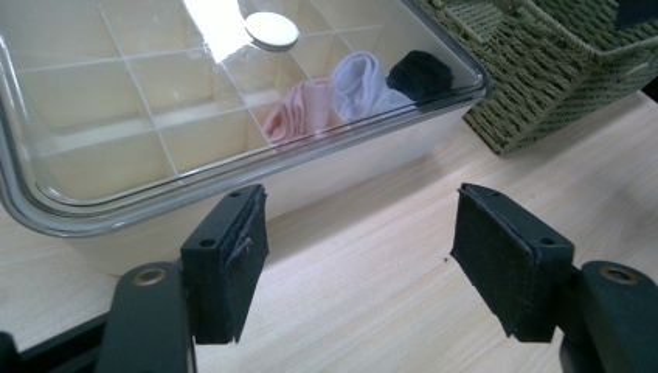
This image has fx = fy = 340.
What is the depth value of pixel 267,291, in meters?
Roughly 0.206 meters from the viewpoint.
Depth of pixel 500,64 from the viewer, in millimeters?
It's roughly 310 millimeters from the lens.
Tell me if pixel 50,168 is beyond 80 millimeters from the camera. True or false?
True
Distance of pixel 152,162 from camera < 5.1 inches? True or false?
False
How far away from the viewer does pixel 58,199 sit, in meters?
Estimated at 0.135 meters.
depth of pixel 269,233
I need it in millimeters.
Maybe 227 millimeters.
